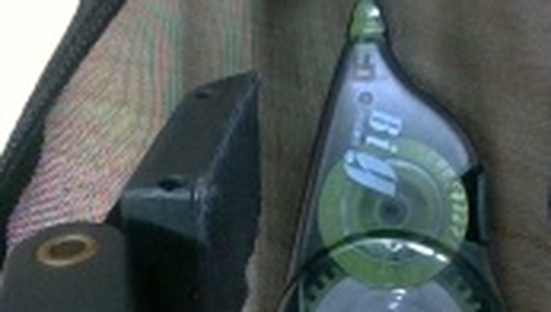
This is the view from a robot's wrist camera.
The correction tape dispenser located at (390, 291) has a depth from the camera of 10.7 cm.
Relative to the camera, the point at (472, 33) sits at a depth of 16.1 cm.
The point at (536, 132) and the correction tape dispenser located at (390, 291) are 6.8 cm apart.
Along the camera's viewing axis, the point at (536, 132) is 15.4 cm out.
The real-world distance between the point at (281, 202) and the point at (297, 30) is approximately 4.3 cm.
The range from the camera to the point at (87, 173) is 17.2 cm.
